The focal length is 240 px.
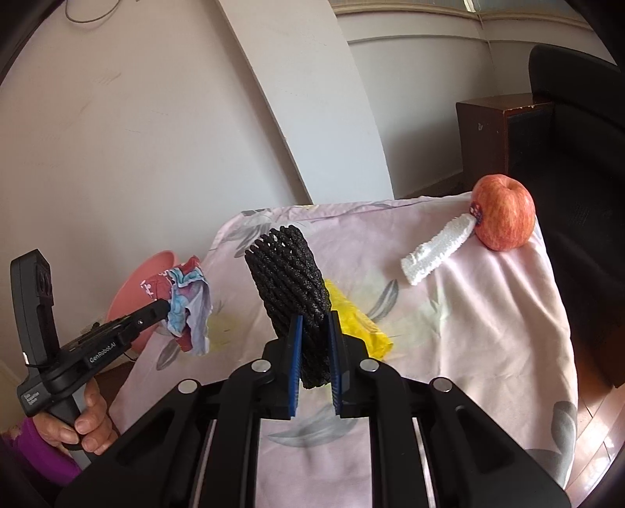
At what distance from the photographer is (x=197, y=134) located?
0.60 meters

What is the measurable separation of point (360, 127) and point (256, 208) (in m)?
0.43

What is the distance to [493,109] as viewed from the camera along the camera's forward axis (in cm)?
40.5

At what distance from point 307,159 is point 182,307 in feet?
1.85

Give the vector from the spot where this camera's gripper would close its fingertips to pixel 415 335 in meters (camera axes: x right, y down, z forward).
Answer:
(0.088, 0.032, 0.061)

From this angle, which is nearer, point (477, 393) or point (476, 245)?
point (477, 393)

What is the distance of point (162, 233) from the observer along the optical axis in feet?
2.42

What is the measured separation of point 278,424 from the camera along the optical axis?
0.17m

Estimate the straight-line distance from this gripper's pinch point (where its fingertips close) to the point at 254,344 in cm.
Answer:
14.5

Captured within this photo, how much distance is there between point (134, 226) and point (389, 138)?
3.510 ft

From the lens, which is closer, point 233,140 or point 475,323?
point 475,323

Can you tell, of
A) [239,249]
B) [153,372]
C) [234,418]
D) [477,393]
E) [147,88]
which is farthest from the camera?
[147,88]

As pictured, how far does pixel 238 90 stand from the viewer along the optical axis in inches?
22.15

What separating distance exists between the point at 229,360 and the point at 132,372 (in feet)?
0.61

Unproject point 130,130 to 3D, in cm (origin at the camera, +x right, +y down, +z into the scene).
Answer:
(-58.0, -39.9, 50.8)

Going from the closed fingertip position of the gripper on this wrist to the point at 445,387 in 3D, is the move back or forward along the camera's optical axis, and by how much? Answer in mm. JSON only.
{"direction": "back", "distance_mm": 68}

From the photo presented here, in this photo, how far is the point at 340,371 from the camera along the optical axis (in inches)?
3.00

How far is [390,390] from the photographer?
64mm

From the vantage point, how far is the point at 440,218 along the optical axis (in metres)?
0.26

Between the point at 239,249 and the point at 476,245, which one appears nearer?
the point at 476,245

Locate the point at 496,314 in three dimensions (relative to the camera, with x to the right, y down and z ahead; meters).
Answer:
(0.163, 0.051, 0.166)

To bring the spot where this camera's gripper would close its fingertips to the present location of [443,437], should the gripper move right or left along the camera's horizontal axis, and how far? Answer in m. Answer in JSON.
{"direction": "right", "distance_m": 0.034}

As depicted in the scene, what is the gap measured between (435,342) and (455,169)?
1244 mm

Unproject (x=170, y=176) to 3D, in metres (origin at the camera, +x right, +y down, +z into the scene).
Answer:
(-0.465, -0.262, 0.644)

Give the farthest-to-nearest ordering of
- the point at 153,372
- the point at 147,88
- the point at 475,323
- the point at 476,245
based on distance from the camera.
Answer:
1. the point at 147,88
2. the point at 153,372
3. the point at 476,245
4. the point at 475,323

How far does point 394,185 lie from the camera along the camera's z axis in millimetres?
1043

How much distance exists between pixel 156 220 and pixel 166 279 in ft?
2.17
